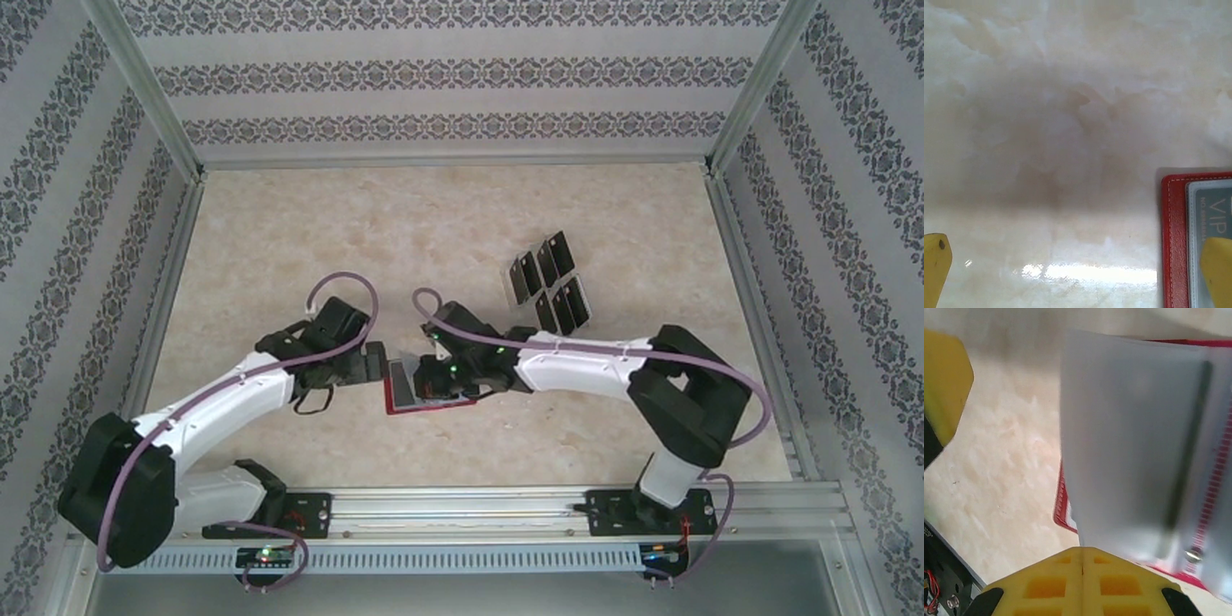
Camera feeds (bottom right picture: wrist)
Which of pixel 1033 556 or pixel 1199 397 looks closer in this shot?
pixel 1199 397

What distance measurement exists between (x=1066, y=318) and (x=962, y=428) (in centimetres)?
13.2

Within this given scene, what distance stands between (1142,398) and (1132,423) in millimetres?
12

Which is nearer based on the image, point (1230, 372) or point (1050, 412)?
point (1230, 372)

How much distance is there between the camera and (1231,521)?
0.309ft

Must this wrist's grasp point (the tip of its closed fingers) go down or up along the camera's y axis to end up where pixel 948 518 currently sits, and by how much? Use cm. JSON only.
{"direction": "down", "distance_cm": 2.2}

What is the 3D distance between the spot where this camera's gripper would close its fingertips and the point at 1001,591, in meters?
0.037

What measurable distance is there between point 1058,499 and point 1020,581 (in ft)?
0.300

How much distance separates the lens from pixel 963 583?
0.251 metres

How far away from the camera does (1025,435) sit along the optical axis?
0.171m

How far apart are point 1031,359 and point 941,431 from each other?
9.8cm

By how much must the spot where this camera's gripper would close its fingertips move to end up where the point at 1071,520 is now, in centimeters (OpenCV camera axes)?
(-0.6, -0.1, 6.0)

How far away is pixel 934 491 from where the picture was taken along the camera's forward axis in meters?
0.272

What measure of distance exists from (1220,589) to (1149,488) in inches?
1.93

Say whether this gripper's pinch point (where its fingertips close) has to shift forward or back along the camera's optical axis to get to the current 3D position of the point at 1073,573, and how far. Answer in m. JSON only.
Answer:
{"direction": "back", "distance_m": 0.022}

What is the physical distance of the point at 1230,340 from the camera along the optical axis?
3.70 inches

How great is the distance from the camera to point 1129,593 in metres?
0.072

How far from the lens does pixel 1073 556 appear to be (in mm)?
82

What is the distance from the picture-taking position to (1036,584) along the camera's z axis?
71 mm

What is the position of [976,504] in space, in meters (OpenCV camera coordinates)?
(-0.090, 0.038, 0.225)

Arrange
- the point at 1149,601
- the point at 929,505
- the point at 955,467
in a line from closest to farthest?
the point at 1149,601, the point at 955,467, the point at 929,505

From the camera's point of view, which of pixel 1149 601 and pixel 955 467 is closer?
pixel 1149 601

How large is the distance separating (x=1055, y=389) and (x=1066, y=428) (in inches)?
1.00

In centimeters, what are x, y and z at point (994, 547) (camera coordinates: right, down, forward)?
(-7.2, 7.4, 21.8)

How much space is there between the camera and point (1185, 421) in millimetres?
102

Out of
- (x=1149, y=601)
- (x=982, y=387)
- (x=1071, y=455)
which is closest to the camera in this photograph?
(x=1149, y=601)

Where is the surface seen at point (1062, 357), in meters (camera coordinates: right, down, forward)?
(-0.008, -0.059, 0.142)
